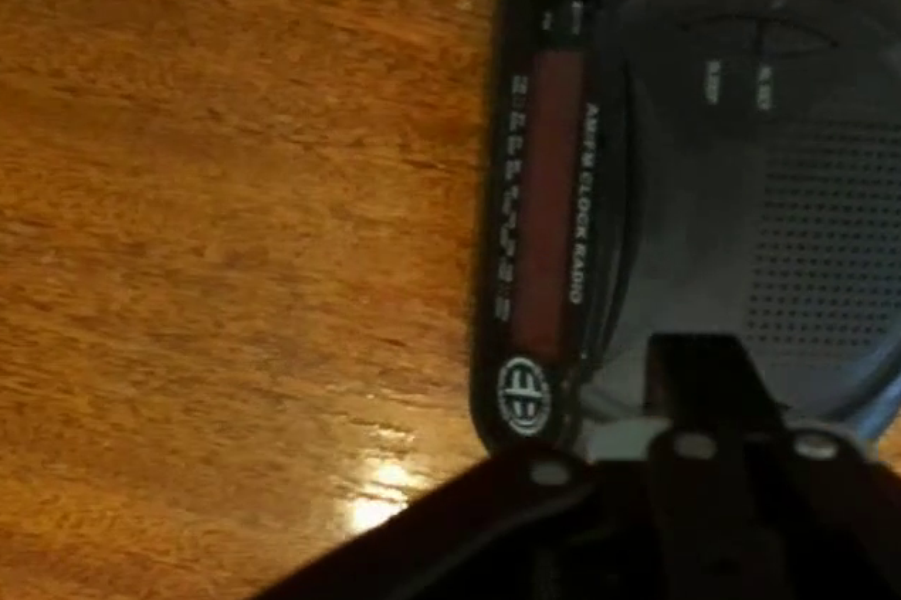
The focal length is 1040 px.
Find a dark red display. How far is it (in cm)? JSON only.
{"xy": [552, 125], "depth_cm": 23.4}
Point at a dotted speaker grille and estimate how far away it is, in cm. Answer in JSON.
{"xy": [842, 168], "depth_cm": 21.9}
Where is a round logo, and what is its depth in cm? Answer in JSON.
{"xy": [521, 373], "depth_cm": 25.0}
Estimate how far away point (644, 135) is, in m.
0.218
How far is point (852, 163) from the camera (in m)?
0.219
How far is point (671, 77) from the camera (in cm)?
21.6
